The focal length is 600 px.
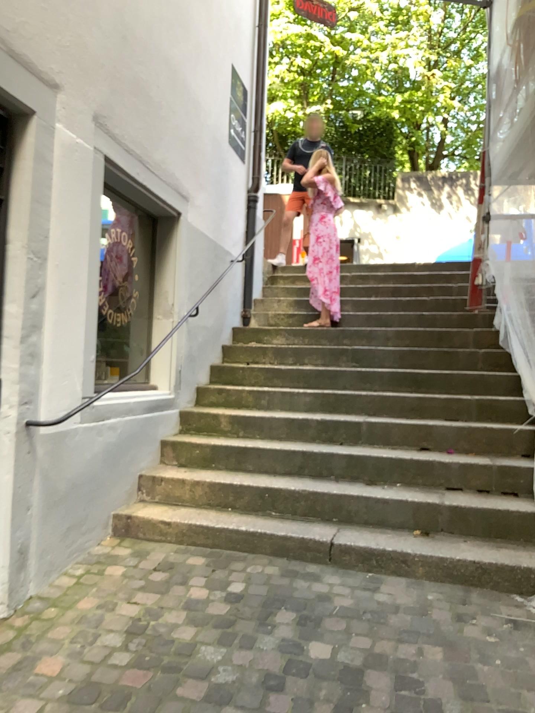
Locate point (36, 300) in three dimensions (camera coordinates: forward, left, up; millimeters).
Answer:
(2619, 1012, 234)

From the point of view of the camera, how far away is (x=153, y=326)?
432cm

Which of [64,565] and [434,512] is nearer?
[64,565]

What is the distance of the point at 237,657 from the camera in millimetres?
2219

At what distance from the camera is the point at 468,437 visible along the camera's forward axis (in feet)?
12.4

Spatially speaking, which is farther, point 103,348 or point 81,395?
point 103,348

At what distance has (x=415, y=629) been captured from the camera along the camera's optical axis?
2.41m

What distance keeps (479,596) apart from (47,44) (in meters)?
3.10

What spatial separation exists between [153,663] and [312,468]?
67.7 inches

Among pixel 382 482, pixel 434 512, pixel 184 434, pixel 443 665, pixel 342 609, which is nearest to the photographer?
pixel 443 665

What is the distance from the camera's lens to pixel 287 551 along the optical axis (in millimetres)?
3096

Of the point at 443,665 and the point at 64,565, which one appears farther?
the point at 64,565

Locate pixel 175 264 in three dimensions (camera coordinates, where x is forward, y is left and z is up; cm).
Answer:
(440, 68, 66)

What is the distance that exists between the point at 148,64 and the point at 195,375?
7.26 ft

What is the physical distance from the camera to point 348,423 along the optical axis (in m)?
4.02

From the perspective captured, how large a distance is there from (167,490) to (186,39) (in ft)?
10.2

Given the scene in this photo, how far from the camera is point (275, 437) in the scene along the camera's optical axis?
3977 millimetres

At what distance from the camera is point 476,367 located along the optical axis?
4.49 m

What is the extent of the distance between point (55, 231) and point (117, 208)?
4.10 ft

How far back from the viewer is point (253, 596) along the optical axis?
2.66m

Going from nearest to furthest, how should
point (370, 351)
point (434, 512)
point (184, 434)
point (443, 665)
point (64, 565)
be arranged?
point (443, 665) → point (64, 565) → point (434, 512) → point (184, 434) → point (370, 351)

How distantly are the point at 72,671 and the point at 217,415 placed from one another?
2.28 meters

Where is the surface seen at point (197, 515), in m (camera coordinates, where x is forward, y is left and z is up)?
(3.35, 0.39, -0.90)
